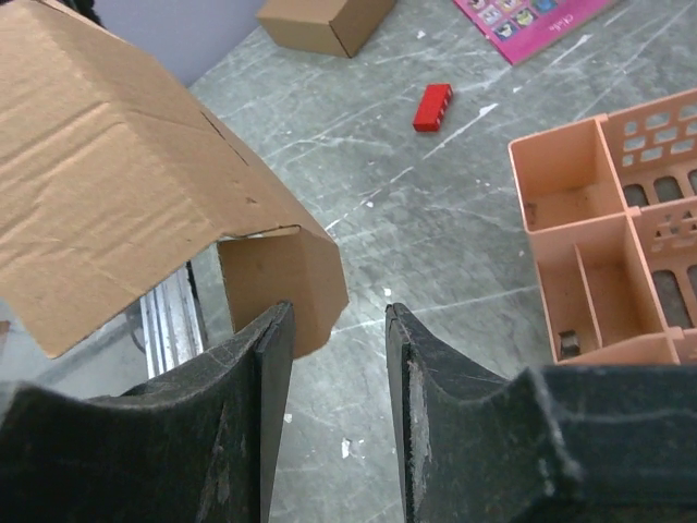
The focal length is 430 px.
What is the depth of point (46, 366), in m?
0.661
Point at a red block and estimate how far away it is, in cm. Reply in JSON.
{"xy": [429, 114], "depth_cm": 48.5}
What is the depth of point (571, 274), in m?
0.345
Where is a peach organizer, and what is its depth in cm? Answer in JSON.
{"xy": [594, 242], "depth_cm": 30.3}
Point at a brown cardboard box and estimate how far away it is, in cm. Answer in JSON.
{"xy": [318, 26], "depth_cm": 58.8}
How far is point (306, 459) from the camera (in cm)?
39.9
